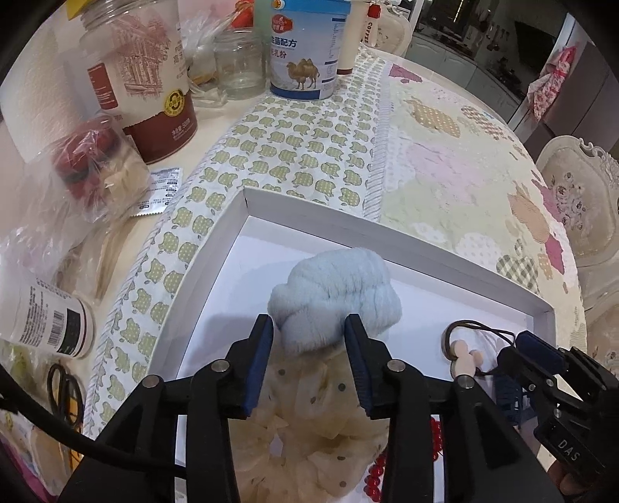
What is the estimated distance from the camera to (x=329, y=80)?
264mm

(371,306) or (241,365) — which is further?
(371,306)

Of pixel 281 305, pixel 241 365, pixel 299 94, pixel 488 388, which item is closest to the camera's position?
pixel 241 365

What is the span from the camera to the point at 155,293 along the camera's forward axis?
0.153 metres

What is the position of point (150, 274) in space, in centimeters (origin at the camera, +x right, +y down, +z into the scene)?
(-12.6, 1.2, 15.8)

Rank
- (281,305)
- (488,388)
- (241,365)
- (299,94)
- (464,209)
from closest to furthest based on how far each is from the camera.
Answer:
(241,365) → (281,305) → (488,388) → (464,209) → (299,94)

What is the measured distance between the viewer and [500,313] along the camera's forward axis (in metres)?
0.175

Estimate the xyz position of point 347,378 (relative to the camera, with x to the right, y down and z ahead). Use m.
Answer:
(0.020, 0.062, 0.113)

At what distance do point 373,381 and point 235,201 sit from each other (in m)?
0.140

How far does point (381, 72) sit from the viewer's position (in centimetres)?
38.1

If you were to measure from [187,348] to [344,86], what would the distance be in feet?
1.351

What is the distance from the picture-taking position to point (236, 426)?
9.4 cm

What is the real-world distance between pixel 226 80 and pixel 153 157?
0.544 ft

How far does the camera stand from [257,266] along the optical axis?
0.559 feet

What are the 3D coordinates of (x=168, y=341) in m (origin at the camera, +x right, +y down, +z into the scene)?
(-0.085, 0.049, 0.119)

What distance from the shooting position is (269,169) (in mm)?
214

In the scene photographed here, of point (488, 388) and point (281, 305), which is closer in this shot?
point (281, 305)

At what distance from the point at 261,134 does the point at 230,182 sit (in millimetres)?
80

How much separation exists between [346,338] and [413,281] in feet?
0.321

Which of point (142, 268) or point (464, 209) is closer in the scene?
point (142, 268)

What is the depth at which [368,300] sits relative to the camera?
0.124 meters

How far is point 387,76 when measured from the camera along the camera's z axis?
1.226ft

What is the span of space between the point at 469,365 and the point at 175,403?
0.196 metres
